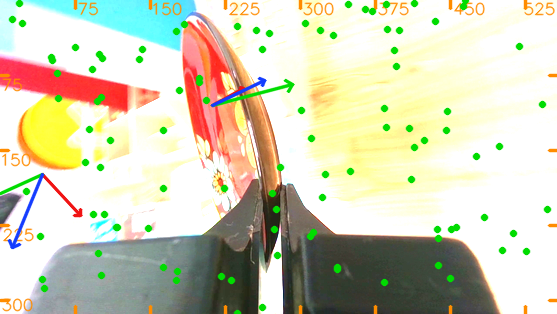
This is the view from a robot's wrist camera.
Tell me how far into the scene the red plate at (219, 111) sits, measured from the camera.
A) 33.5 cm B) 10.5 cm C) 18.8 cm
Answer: C
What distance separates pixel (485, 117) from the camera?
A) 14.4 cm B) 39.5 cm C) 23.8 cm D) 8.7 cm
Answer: C
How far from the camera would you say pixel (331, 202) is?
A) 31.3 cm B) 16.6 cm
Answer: A
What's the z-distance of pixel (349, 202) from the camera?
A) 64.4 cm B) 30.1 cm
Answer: B
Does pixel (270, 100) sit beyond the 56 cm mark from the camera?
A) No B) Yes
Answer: A
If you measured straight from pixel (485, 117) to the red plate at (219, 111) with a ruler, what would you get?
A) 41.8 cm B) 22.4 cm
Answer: B
